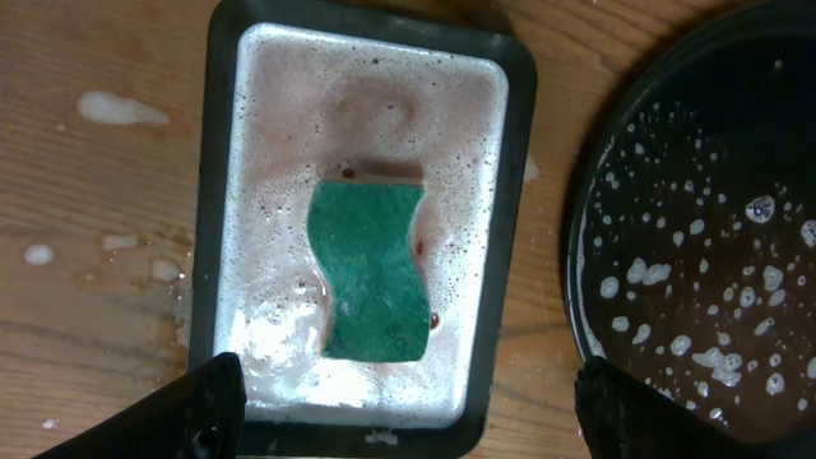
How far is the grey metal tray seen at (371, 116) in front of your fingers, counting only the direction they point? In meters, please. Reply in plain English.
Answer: In the gripper's forward direction, the gap from the tips to the grey metal tray seen at (371, 116) measures 0.201 m.
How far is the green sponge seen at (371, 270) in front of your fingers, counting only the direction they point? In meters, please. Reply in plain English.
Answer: In the gripper's forward direction, the gap from the tips to the green sponge seen at (371, 270) measures 0.149 m.
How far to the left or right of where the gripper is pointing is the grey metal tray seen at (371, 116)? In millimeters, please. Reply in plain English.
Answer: The off-center distance of the grey metal tray seen at (371, 116) from the gripper centerline is 26 mm left.
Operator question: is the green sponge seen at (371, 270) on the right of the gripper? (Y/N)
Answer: N
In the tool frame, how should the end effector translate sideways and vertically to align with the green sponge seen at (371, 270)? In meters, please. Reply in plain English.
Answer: The in-plane displacement from the gripper axis to the green sponge seen at (371, 270) amounts to 0.025 m left and 0.063 m down.
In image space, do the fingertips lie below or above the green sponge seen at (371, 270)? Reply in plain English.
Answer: The fingertips appear below the green sponge seen at (371, 270) in the image.
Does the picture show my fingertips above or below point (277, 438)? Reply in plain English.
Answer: In the picture, the fingertips are above point (277, 438).
